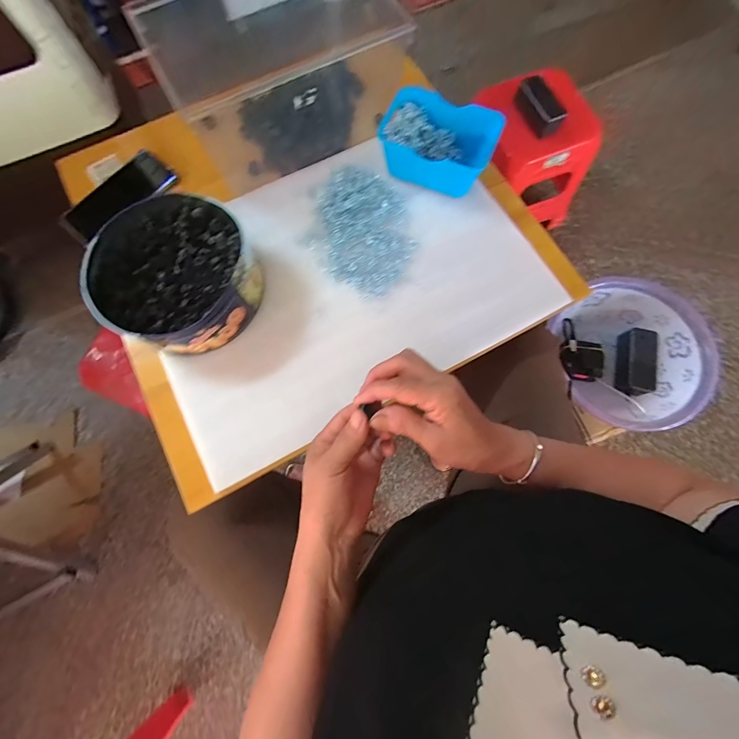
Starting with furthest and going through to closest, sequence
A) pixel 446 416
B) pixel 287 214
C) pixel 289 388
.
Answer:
pixel 287 214 → pixel 289 388 → pixel 446 416

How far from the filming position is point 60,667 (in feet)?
2.626

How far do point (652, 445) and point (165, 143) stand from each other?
50.13 inches

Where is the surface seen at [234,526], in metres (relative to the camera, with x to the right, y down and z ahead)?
(-0.187, 0.216, 0.474)

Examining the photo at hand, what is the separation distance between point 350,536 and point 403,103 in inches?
21.82

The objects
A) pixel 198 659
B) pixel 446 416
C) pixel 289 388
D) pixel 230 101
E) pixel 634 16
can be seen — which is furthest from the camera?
pixel 634 16

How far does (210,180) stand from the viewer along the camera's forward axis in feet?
1.711

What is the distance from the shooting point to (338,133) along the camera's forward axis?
545 mm

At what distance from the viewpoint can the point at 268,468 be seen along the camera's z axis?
0.426 metres

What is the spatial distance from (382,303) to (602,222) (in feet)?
3.312

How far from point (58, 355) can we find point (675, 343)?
5.176ft

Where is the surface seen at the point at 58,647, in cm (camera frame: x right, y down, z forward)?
(-73.2, 65.4, 80.9)

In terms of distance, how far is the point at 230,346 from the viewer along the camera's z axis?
1.473 ft

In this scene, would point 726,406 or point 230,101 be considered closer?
point 230,101

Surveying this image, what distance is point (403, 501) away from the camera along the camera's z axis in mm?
883

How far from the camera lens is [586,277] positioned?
3.320 ft

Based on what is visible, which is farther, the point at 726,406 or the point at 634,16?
the point at 634,16

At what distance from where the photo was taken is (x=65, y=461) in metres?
0.952

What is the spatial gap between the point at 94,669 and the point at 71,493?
422 mm

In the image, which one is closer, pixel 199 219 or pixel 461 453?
pixel 461 453

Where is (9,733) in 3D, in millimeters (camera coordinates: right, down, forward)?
(-827, 835, 790)

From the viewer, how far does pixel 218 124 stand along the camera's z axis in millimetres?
557

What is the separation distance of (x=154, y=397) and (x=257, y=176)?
361mm
